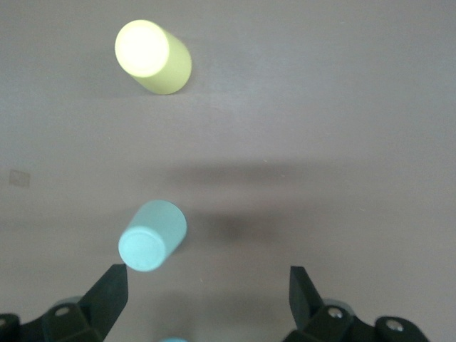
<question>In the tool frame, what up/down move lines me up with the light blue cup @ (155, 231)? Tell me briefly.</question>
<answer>Go 0.9 inches down.</answer>
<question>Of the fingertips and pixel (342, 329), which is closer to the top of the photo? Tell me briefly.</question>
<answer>The fingertips are nearer the top of the photo than pixel (342, 329).</answer>
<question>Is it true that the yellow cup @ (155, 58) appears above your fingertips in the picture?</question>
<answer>Yes.</answer>
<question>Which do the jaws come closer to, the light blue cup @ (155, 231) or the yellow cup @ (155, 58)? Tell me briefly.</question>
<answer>That's the light blue cup.</answer>
